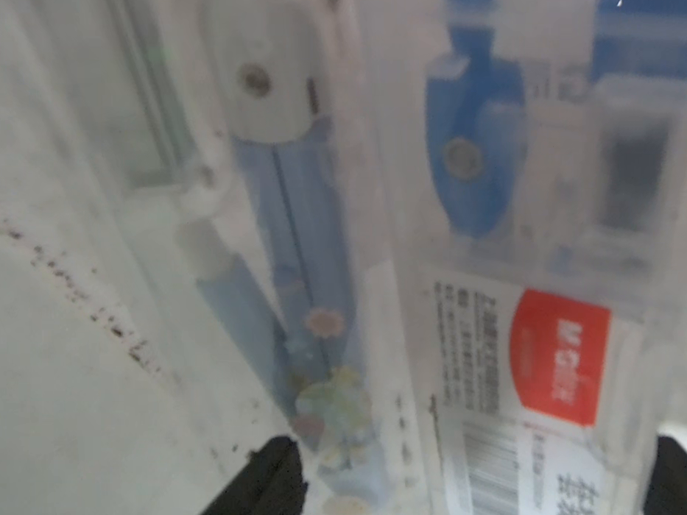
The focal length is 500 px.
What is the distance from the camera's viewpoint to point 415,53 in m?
0.087

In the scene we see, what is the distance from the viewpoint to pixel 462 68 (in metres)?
0.083

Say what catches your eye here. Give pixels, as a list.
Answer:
- clear compass set case (551, 211)

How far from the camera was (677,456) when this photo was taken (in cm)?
7.8

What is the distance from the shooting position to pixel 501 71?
0.080m

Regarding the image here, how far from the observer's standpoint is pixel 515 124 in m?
0.085
